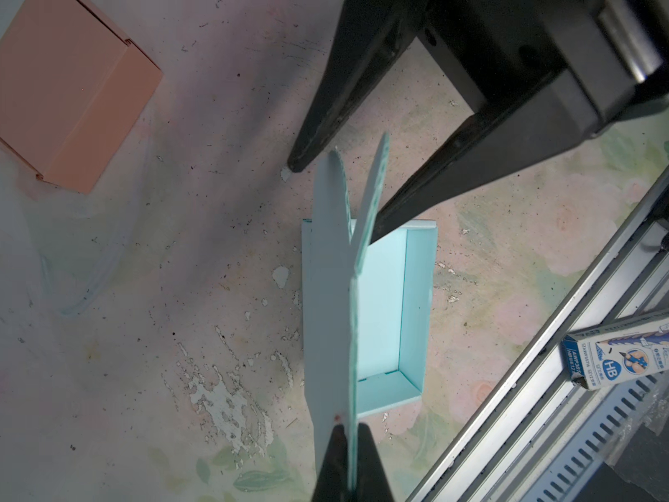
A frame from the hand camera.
depth to the spot at (288, 97): 12.2 inches
depth to the spot at (628, 318): 10.5 inches
depth to the spot at (601, 267): 10.7 inches
depth to the spot at (636, 74): 2.9 inches
depth to the spot at (567, 266): 10.8 inches
depth to the spot at (209, 131): 12.5 inches
